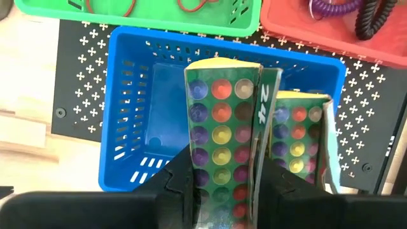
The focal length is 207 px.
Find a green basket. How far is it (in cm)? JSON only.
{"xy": [140, 23], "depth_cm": 12.7}
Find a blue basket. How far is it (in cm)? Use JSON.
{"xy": [127, 95], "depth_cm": 15.3}
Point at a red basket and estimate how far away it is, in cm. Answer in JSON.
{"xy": [331, 43], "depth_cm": 12.9}
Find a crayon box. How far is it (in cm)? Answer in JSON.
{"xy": [222, 127], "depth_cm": 7.4}
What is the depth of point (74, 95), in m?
0.19
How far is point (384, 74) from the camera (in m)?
0.19
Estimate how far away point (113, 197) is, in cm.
3.4
